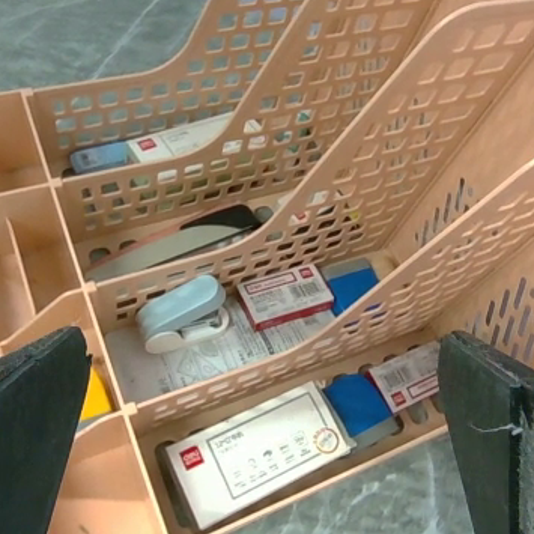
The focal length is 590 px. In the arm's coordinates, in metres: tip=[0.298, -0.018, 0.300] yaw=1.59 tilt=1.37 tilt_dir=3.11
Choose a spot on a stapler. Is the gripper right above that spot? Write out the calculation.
Stapler: pixel (181, 315)
Going straight down, the gripper lands at: (192, 479)
Error right in the picture ≈ -0.016 m
Error up in the picture ≈ 0.103 m
Picture right, in the arm's axes = (cos(yaw), sin(yaw)) = (cos(1.59), sin(1.59)) = (-0.019, 1.000)
Picture up, in the arm's axes = (-sin(yaw), cos(yaw)) = (-1.000, -0.019)
Move = error right × picture right + error up × picture up = -0.016 × (-0.019, 1.000) + 0.103 × (-1.000, -0.019) = (-0.103, -0.018) m
Goal = tip + move = (0.298, -0.018) + (-0.103, -0.018) = (0.195, -0.036) m
Length of the move = √((-0.103)² + (-0.018)²) = 0.105 m
Lined up (within 0.02 m)? 0.105 ≥ 0.02, so no
